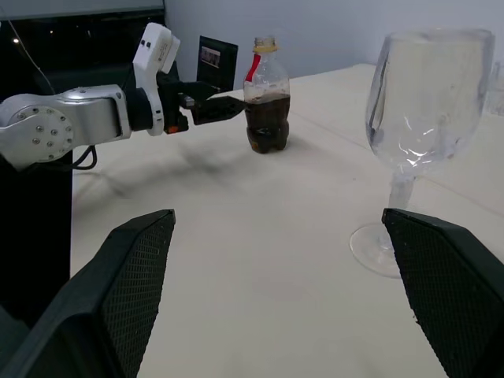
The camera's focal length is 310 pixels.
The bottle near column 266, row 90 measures sixty-one millimetres across.
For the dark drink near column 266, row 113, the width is fifty-eight millimetres.
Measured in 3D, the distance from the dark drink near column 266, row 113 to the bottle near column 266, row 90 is thirty millimetres.
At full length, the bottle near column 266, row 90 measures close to one hundred forty-six millimetres.
